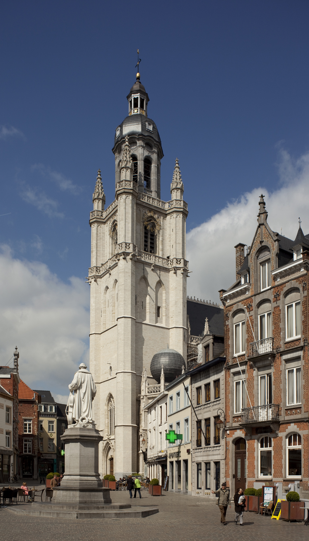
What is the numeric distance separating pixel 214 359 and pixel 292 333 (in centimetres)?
673

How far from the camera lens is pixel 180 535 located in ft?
51.1

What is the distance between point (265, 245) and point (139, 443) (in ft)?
120

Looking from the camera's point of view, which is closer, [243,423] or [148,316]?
[243,423]

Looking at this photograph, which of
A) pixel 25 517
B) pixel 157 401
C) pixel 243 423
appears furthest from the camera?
pixel 157 401

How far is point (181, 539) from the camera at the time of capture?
48.1 feet

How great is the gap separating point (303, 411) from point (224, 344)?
313 inches

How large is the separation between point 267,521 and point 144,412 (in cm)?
3935

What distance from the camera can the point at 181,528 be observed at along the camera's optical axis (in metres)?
17.1

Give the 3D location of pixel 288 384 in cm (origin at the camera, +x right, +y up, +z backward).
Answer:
(634, -539, -2712)

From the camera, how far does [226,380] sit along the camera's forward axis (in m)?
31.9

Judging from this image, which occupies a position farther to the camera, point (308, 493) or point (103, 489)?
point (308, 493)

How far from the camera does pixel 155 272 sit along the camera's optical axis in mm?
69375

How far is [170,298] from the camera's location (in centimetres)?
6981

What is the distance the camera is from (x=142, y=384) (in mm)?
62094

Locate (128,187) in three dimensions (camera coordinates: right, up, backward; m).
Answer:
(-3.08, 9.99, -68.94)

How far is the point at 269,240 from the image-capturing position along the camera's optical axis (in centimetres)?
3033

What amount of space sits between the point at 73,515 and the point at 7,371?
45.7 metres

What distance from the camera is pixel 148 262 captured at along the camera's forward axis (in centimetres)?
6875

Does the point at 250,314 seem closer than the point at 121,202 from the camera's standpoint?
Yes

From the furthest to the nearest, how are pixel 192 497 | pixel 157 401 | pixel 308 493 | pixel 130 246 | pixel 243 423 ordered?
pixel 130 246, pixel 157 401, pixel 192 497, pixel 243 423, pixel 308 493

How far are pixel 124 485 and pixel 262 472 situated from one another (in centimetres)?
2450

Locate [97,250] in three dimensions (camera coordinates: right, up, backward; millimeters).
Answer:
(-7270, 2595, -73750)
